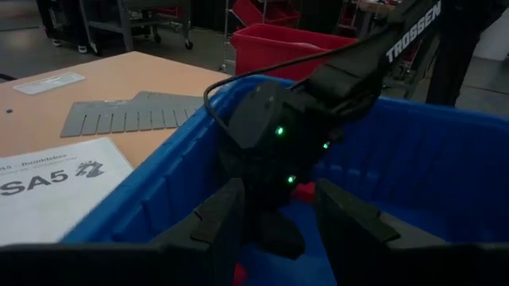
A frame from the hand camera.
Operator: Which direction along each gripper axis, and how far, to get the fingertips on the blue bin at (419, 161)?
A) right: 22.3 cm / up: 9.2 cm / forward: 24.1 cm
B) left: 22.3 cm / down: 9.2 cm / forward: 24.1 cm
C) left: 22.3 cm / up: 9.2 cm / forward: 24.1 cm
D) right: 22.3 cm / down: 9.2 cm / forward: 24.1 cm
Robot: D) right: 22.3 cm / down: 9.2 cm / forward: 24.1 cm
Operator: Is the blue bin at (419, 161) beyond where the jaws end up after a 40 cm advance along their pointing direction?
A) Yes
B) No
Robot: B) No
